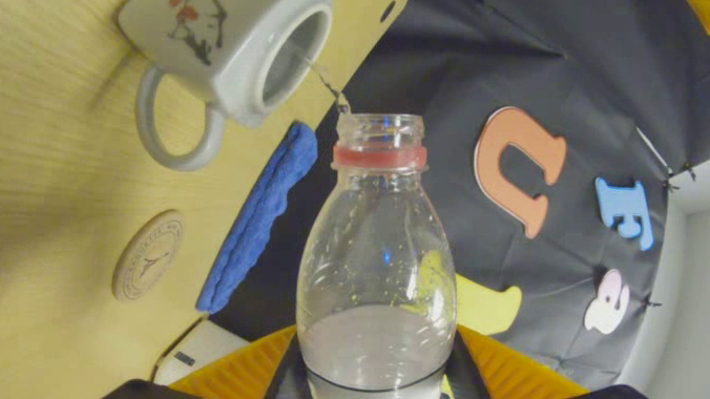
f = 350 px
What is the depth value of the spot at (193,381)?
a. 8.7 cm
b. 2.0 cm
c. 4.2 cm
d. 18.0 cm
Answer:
a. 8.7 cm
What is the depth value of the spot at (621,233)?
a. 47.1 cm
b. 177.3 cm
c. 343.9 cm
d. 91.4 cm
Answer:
d. 91.4 cm
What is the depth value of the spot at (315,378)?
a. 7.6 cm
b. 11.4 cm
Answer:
b. 11.4 cm
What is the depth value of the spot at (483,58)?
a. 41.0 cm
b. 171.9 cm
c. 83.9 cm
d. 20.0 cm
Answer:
c. 83.9 cm
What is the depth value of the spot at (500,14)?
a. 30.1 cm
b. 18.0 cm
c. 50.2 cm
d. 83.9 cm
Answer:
d. 83.9 cm
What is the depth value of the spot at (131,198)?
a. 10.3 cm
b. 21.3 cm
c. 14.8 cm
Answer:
b. 21.3 cm
